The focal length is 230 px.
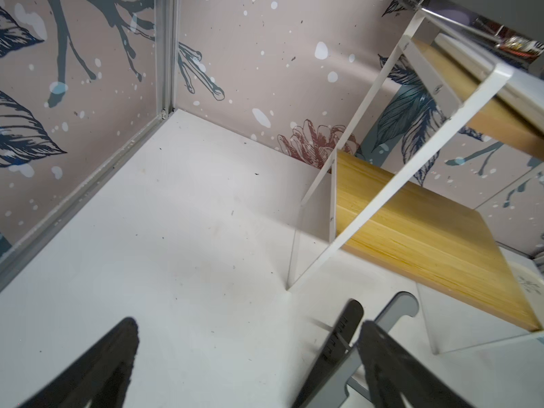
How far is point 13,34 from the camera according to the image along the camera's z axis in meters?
0.237

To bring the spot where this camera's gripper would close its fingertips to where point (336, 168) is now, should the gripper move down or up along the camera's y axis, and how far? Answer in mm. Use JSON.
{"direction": "up", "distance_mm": 103}

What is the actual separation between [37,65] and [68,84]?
0.171 ft

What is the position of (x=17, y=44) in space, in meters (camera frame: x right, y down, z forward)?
(-0.308, -0.181, 0.244)

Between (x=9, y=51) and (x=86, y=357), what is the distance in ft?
1.227

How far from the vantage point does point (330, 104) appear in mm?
584

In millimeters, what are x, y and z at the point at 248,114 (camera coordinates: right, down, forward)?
(-69, -234, 628)

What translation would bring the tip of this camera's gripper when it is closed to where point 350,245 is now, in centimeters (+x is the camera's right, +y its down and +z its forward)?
(10.3, -0.1, 19.6)

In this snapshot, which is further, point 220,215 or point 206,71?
point 206,71

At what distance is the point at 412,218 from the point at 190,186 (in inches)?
15.62

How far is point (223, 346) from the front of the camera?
0.320 meters

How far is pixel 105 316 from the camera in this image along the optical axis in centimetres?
28.8

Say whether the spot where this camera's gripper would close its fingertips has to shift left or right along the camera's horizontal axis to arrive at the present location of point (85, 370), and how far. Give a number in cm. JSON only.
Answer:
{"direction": "left", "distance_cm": 4.5}

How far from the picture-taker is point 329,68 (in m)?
0.534

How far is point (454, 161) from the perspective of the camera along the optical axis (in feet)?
2.108

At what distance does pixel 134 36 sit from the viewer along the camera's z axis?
1.415 feet

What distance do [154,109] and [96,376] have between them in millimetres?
665

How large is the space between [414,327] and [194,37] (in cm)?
74.1

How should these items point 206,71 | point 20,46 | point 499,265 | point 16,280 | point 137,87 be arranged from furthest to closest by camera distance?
point 206,71
point 137,87
point 499,265
point 16,280
point 20,46

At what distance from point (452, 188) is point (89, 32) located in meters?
0.895

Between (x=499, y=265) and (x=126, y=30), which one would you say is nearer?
(x=499, y=265)

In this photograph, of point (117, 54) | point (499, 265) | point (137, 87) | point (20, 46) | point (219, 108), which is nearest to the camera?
point (20, 46)

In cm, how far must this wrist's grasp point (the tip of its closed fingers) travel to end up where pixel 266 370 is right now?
28.3

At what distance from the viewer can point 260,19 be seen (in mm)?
491

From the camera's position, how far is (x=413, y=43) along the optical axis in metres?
0.267

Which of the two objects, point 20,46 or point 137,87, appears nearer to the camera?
point 20,46

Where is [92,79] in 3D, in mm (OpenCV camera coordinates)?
(-313, -204, 366)
